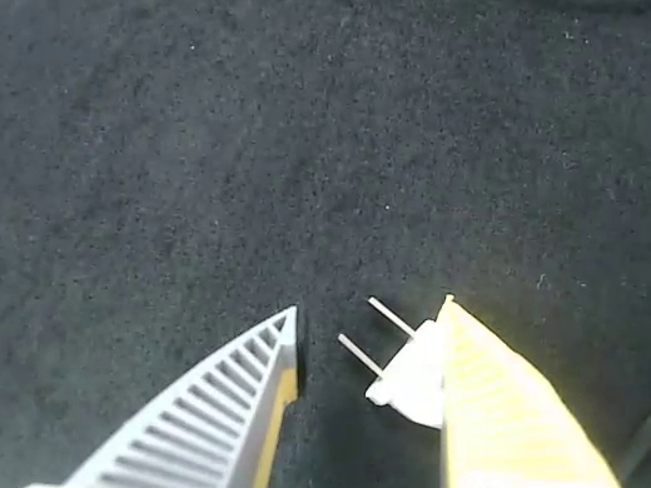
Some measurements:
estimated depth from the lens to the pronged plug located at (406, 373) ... 5.5in
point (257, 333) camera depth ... 4.5in
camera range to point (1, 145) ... 6.3in
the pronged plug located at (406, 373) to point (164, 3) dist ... 5.0in
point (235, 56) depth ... 6.5in
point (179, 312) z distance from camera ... 5.9in
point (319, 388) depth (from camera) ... 5.7in
